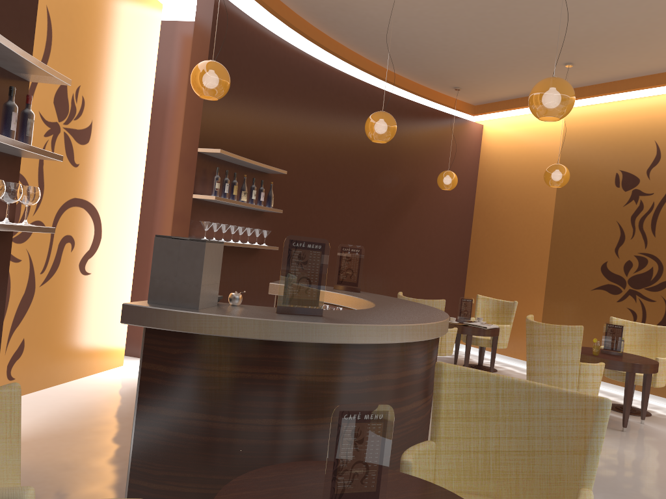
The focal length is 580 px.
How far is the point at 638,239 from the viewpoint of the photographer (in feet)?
24.4

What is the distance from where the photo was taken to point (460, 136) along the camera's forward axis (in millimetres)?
9386

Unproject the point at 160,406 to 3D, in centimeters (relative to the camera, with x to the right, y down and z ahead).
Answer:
(-83, 75, 276)

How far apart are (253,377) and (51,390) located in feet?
9.73

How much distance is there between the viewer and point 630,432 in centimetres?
562

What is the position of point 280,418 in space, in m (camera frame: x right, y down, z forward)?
(-0.26, 0.83, 2.82)

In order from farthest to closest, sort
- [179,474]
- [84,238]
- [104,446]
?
[84,238] → [104,446] → [179,474]

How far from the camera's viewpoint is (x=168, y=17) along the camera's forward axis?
6.58 metres

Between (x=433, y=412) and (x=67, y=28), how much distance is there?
13.9 ft

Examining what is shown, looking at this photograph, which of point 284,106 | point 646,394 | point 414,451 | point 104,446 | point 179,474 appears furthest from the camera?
point 284,106

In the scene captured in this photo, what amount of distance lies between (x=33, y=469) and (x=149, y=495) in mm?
1041

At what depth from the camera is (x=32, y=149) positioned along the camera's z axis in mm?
3050

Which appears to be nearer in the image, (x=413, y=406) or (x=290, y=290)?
(x=290, y=290)

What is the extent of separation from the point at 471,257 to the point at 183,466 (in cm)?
758

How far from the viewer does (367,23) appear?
6.42 metres

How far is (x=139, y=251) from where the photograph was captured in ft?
21.3

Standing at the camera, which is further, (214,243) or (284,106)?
(284,106)

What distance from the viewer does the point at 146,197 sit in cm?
648

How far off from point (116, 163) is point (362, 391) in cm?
372

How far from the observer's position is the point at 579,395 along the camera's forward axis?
2341mm

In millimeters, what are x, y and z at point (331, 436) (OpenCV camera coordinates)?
(-5, 551, 1699)

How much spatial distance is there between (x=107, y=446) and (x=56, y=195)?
7.10 feet
